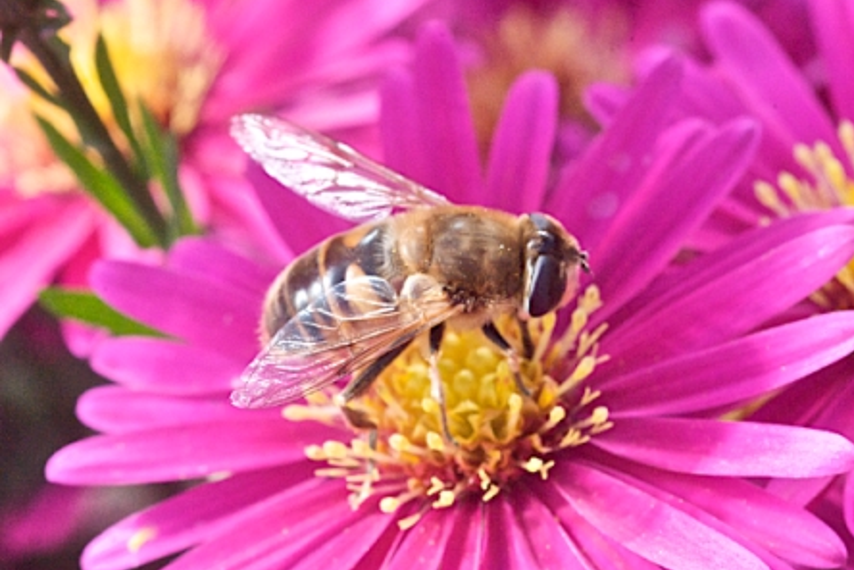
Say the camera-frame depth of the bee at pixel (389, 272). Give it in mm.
~80 mm
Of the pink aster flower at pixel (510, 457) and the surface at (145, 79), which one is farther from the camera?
The surface at (145, 79)
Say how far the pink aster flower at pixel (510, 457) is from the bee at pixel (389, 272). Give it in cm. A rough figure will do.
~1 cm
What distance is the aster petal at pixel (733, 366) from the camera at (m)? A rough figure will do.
~0.08 m
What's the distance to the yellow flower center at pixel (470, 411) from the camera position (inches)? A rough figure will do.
~3 in
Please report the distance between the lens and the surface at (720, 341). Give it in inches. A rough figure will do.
~3 in
